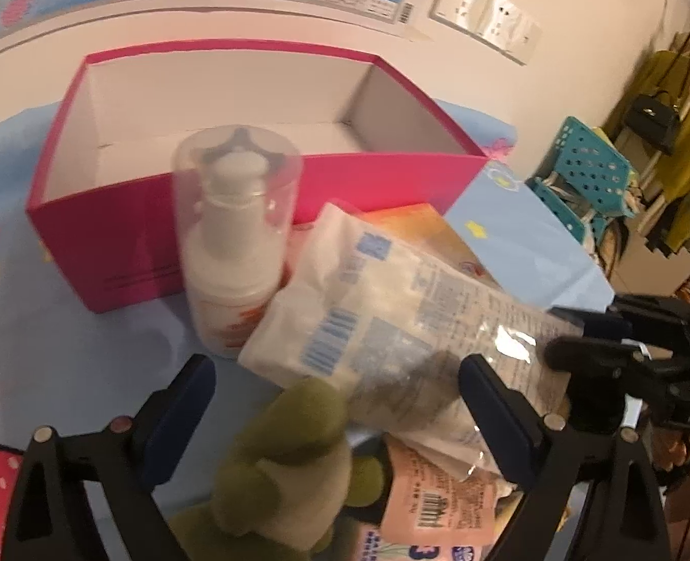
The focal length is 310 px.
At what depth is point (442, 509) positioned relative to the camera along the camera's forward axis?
0.118 meters

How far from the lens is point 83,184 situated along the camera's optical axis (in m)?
0.150

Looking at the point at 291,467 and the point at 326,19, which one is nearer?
the point at 291,467

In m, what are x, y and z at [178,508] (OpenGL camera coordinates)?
(-0.078, -0.109, -0.103)

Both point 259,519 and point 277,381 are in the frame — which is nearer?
point 259,519

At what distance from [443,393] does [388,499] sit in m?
0.061

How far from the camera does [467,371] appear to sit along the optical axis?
10.2 centimetres

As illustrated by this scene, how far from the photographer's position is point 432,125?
242mm

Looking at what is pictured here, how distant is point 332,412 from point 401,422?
0.106ft

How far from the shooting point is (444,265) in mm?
139

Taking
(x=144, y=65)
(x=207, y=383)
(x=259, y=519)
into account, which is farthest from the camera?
(x=144, y=65)

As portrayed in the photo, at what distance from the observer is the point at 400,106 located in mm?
265

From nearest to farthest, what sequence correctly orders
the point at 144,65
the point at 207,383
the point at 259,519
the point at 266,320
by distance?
1. the point at 259,519
2. the point at 207,383
3. the point at 266,320
4. the point at 144,65

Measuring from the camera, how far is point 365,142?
0.324m

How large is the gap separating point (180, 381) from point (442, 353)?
95 millimetres

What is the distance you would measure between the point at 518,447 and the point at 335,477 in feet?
0.215

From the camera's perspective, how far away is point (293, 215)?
0.157m

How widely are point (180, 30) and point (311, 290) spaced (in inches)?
10.74

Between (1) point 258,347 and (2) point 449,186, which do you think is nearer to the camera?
(1) point 258,347

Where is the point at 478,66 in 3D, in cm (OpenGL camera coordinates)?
(20.7, 32.5, -36.5)

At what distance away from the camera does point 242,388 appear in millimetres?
153

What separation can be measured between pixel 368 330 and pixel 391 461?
74mm

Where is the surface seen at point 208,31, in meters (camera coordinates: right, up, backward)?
(-0.124, 0.230, -0.201)
